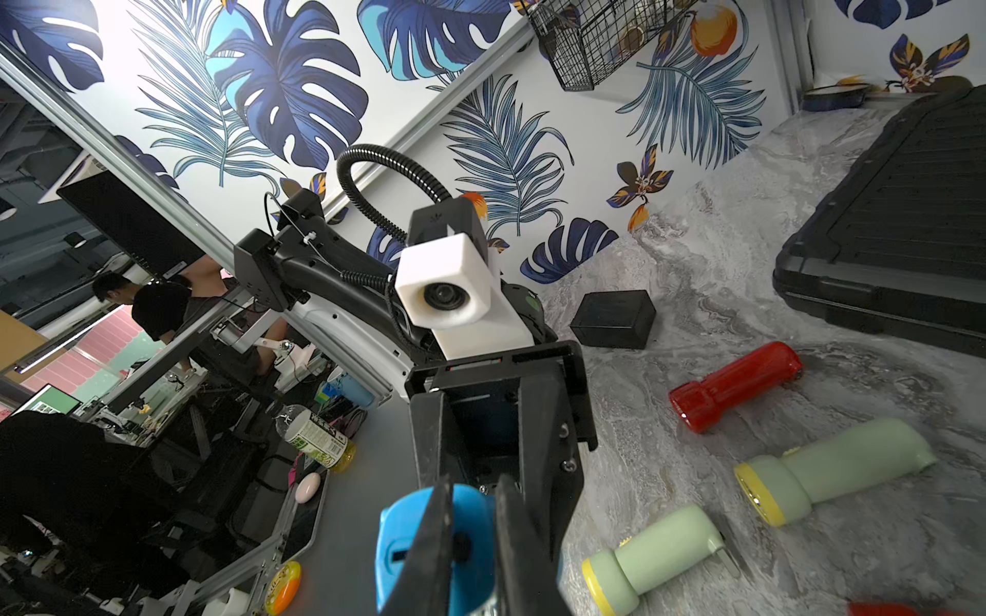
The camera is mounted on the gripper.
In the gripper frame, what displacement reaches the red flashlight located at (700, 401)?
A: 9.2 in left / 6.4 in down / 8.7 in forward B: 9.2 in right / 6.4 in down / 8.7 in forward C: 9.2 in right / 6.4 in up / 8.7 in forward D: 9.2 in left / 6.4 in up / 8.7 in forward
B
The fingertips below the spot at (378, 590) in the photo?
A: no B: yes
A
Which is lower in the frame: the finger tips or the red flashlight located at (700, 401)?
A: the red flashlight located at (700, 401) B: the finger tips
B
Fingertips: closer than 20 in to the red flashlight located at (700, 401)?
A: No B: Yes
B
